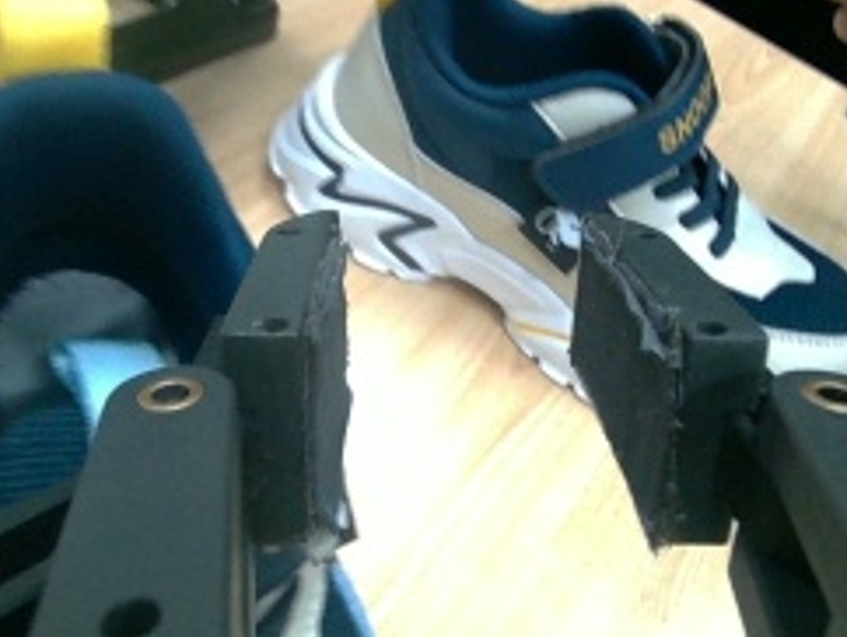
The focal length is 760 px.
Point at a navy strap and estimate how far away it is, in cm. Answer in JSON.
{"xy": [607, 162], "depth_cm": 21.5}
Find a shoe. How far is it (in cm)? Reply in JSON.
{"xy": [502, 120], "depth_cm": 21.9}
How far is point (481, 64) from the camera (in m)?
0.237
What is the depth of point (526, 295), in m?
0.252
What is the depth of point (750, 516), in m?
0.078
